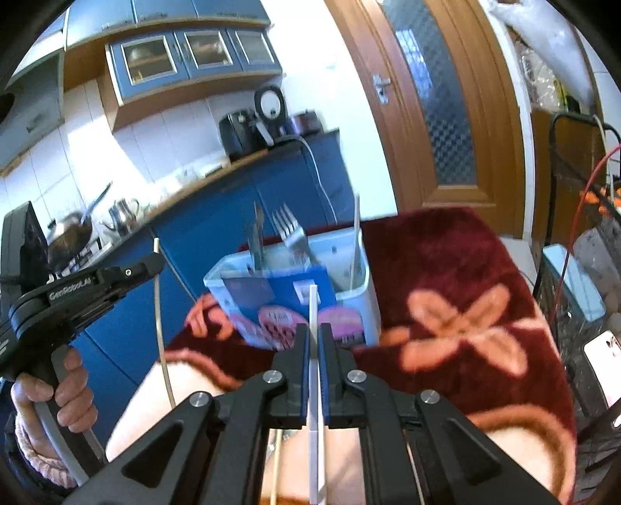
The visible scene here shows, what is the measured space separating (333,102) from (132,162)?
121.7cm

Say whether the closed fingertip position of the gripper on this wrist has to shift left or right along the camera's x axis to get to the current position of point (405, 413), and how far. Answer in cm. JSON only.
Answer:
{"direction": "right", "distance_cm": 2.9}

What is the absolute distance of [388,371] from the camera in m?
0.213

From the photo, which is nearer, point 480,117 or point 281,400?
point 281,400

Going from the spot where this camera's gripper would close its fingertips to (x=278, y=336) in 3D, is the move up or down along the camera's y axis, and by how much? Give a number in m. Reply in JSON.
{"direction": "down", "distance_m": 0.041}

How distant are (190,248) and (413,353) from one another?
75.3 centimetres

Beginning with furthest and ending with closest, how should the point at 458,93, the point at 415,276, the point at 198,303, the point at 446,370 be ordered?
the point at 458,93 → the point at 198,303 → the point at 415,276 → the point at 446,370

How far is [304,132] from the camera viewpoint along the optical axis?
1.233m

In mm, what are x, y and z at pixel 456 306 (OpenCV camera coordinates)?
(179, 45, 252)

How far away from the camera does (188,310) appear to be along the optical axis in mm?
750

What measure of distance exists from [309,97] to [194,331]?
5.005 ft

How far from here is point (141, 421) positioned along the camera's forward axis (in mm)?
234

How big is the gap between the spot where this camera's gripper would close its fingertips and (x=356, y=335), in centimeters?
13.0

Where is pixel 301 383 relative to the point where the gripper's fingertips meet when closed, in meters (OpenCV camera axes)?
(-0.005, 0.004, -0.052)

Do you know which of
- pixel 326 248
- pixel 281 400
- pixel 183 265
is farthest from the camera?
pixel 183 265

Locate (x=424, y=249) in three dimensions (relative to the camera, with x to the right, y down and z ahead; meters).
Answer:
(0.181, -0.033, 0.351)

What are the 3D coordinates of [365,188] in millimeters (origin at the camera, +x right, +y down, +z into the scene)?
(368, -544, 1515)

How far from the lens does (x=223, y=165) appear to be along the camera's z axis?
40.68 inches

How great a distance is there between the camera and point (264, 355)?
0.287 metres

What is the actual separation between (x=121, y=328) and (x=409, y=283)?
787 mm

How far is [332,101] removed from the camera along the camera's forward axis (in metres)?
1.215

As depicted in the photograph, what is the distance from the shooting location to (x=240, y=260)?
31.0 cm

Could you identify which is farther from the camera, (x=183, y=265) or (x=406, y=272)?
(x=183, y=265)

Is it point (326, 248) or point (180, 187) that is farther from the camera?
point (180, 187)

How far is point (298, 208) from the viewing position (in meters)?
1.154

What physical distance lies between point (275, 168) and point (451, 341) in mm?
1007

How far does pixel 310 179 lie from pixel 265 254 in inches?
40.72
